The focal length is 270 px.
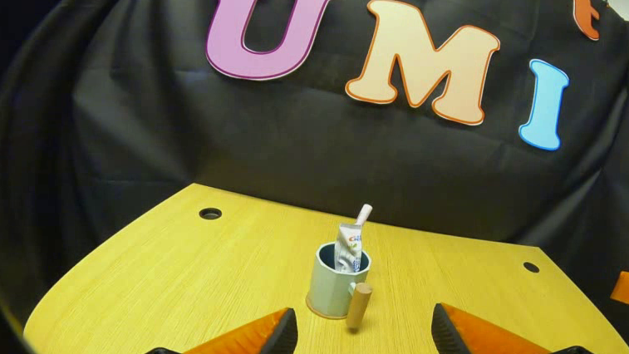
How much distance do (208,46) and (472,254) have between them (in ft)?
2.90

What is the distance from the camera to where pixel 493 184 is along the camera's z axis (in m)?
0.60

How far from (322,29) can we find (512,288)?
30.74 inches

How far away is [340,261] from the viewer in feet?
1.08

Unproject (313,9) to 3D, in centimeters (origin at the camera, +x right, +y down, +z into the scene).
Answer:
(-2.5, -41.6, 47.5)

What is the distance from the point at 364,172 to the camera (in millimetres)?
625

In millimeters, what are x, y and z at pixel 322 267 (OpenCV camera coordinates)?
(7, 132, 324)

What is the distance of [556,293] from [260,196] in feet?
2.64

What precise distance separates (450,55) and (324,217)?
1.809ft

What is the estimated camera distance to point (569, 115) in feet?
1.64

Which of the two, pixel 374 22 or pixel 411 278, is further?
pixel 374 22

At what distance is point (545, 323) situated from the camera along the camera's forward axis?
0.28 m

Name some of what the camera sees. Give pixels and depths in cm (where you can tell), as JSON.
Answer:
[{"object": "white toothbrush", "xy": [364, 213]}, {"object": "wooden desktop", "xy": [184, 285], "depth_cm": 34.8}, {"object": "wooden handle", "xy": [359, 306], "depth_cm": 29.3}, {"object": "pale cup", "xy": [336, 282], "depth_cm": 31.8}, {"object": "toothpaste tube", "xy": [349, 247], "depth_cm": 32.0}]

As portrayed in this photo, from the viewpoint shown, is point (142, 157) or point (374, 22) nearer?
point (374, 22)

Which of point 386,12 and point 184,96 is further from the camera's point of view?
point 184,96

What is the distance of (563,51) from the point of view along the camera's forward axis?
1.455 feet

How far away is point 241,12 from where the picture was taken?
1.658ft

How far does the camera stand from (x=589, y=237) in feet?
1.79
